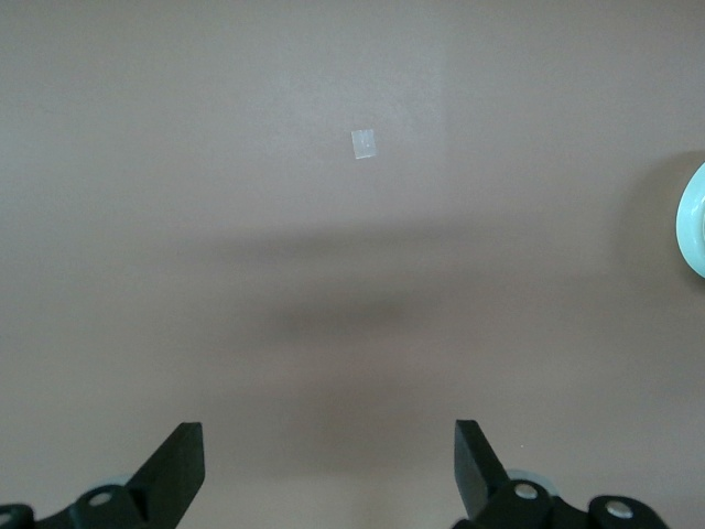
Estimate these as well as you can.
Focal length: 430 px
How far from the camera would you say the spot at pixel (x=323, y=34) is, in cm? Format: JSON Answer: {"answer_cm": 44.8}
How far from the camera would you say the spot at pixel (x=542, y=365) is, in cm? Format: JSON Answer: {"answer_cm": 54.5}
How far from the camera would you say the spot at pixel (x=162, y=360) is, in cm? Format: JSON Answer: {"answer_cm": 53.8}
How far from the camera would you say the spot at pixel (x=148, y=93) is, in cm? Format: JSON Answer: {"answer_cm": 46.0}
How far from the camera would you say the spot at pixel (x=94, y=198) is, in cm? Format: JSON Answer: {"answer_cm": 48.8}
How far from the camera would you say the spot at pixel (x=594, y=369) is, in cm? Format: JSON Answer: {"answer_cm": 54.7}
